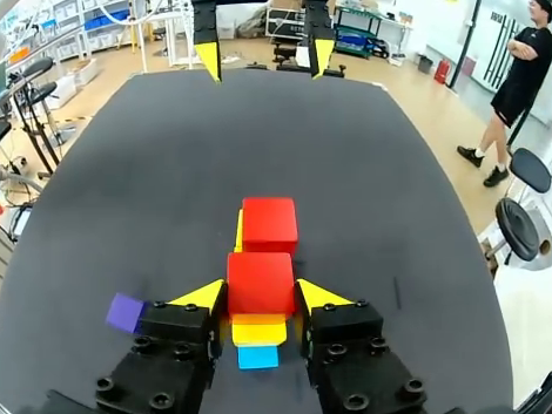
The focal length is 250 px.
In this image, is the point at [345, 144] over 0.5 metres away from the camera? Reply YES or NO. NO
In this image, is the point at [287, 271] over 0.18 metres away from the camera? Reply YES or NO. NO
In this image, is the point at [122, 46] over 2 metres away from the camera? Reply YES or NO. YES
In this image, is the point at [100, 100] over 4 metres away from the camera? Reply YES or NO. NO
